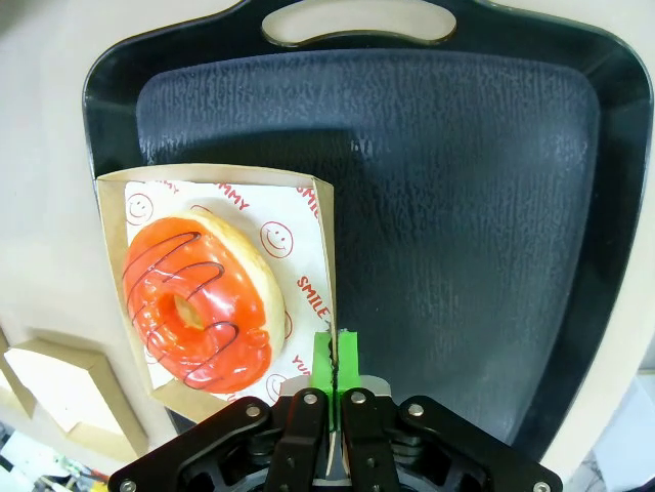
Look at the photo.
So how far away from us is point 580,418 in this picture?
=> I'd say 24.0 cm.
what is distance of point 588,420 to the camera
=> Roughly 24.1 cm from the viewpoint.
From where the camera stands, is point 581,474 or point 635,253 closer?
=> Point 635,253 is the nearer one.
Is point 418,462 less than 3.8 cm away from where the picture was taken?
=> Nope
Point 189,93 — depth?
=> 17.0 cm, roughly.
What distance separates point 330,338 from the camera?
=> Around 13.3 cm.
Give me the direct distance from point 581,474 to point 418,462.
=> It comes to 240.9 cm.
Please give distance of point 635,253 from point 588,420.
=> I'd say 16.0 cm.
